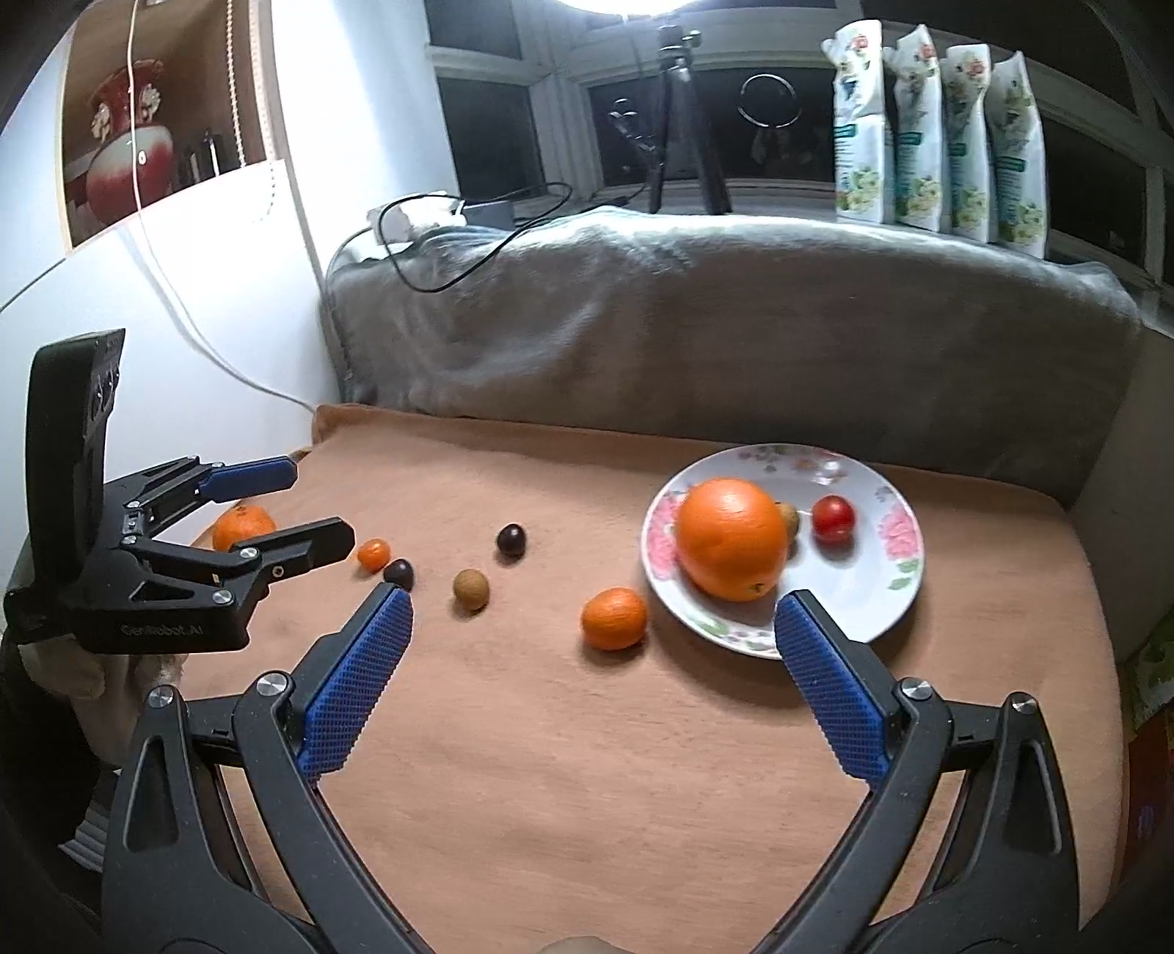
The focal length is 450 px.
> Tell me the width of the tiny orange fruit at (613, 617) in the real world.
3.6 cm
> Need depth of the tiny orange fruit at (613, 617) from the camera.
23.2 cm
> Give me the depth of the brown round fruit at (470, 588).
27.8 cm
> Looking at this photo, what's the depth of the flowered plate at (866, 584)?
22.6 cm
